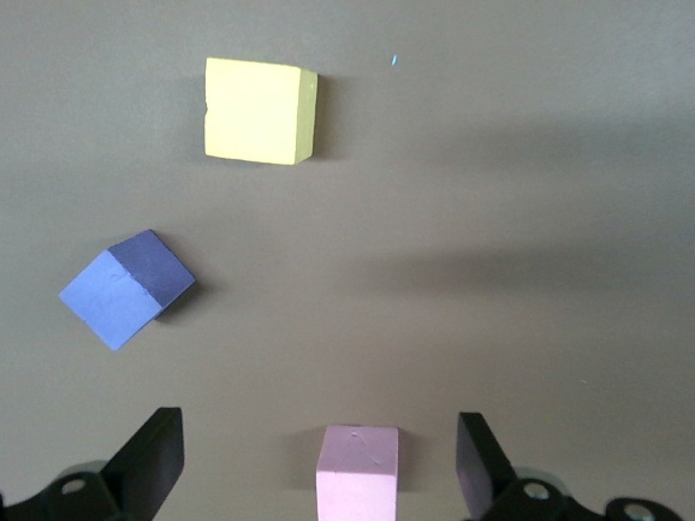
If someone said the camera shows the cube at (259,118) on the gripper's left, would you agree or disagree?
agree
If the cube at (259,118) were moved farther out on its current side of the gripper, which way would it go in the image, right or left?
left
Suppose the gripper picks items starting from the bottom of the frame and working up. Which of the cube at (259,118) or the pink block at (358,455) does it pick second?
the cube
